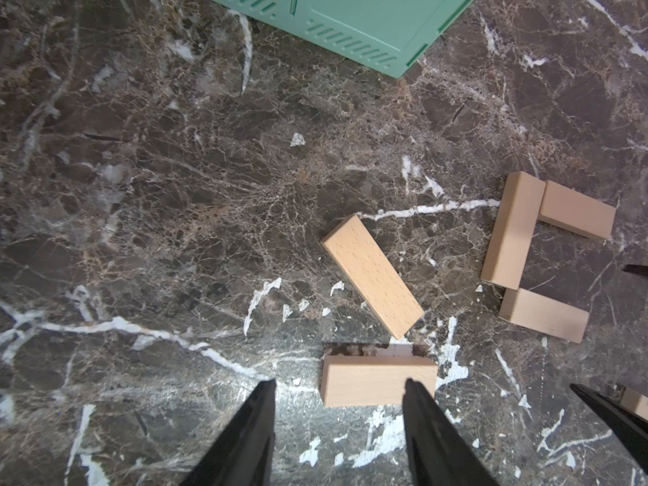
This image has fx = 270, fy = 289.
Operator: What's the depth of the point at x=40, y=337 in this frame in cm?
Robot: 16.6 centimeters
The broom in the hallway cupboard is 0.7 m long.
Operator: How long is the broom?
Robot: 0.7 m
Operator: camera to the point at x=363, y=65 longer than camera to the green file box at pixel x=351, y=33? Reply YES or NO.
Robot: YES
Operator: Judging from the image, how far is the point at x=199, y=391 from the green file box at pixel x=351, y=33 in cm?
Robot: 23.6 centimeters
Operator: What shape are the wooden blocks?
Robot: They are rectangular.
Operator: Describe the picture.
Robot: Several plain wooden blocks lie on a dark marble-patterned surface, with part of a green plastic container at the top and dark gripper fingers at the bottom.
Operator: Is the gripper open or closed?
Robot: It's open.
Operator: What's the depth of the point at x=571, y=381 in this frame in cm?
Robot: 26.1 centimeters
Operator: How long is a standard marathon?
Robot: About 42.2 km
